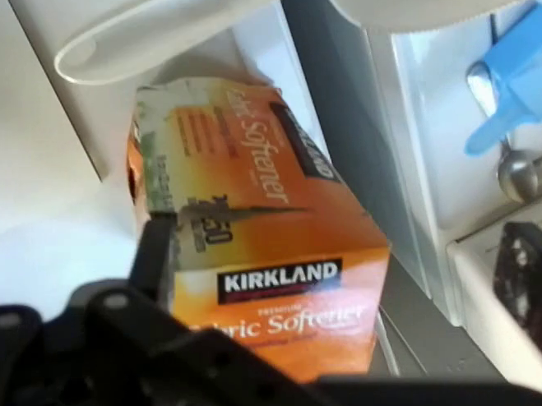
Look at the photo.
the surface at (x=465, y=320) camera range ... 67.1 centimeters
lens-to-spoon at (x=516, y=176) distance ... 55.3 centimeters
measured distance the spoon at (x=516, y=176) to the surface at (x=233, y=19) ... 35.6 centimeters
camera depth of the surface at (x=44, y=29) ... 34.0 centimeters
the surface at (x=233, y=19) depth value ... 29.4 centimeters
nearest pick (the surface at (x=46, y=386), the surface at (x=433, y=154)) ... the surface at (x=46, y=386)
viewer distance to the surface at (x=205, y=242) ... 26.1 centimeters
